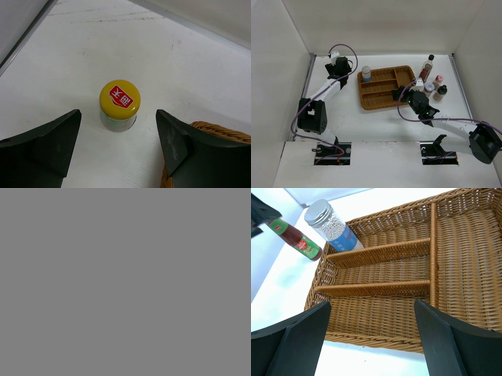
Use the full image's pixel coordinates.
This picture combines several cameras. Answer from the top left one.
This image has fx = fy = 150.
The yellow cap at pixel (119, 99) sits 119 mm from the camera.
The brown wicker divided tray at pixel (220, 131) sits 248 mm from the camera.
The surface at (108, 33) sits 348 mm from the camera.
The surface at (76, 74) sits 321 mm from the camera.
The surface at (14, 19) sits 347 mm from the camera.
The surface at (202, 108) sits 318 mm from the camera.
